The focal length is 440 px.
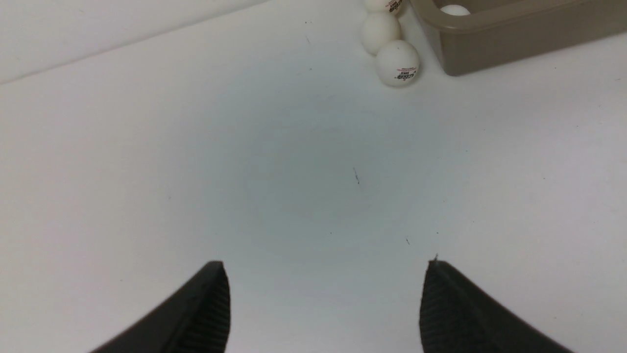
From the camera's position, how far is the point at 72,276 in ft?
1.193

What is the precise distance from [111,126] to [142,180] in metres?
0.081

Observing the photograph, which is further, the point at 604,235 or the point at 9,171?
the point at 9,171

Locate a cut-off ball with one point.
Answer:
(384, 3)

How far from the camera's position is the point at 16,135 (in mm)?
454

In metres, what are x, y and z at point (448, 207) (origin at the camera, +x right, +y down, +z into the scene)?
(0.105, 0.020, 0.350)

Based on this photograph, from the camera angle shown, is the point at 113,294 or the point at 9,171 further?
the point at 9,171

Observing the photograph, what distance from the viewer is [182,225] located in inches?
14.73

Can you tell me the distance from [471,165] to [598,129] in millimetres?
109

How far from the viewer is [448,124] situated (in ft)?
1.279

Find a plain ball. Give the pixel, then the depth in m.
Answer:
(379, 32), 0.417 m

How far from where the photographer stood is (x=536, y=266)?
0.318m

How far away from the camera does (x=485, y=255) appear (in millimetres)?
327

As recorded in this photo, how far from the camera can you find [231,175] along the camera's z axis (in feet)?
1.290

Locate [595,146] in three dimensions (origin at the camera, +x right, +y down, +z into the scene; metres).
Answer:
(0.227, -0.029, 0.359)

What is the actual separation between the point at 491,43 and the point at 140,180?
0.326 metres

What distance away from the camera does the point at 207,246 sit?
361mm

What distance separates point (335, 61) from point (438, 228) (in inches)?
8.05

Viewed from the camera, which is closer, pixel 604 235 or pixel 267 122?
pixel 604 235
